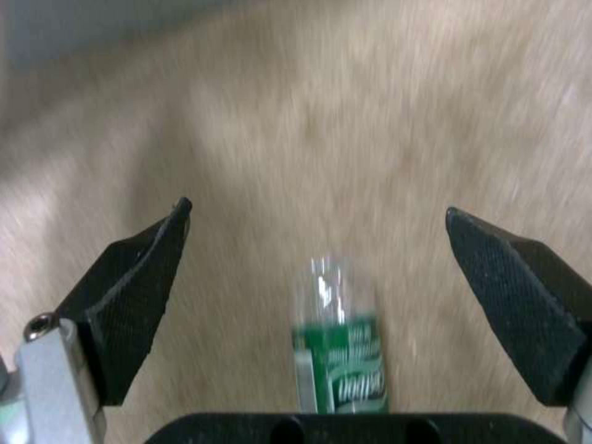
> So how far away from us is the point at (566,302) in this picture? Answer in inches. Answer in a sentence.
The camera is 2.8 in from the point at (566,302).
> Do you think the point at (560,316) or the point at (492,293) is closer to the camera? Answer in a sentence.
The point at (560,316) is in front.
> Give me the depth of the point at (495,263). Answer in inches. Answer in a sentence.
That's 3.7 in.
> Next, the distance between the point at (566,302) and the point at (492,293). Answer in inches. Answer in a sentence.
I'd say 0.9 in.
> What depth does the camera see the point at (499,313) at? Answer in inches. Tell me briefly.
Around 3.6 in.
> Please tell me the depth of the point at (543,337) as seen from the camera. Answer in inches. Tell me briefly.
Around 3.0 in.
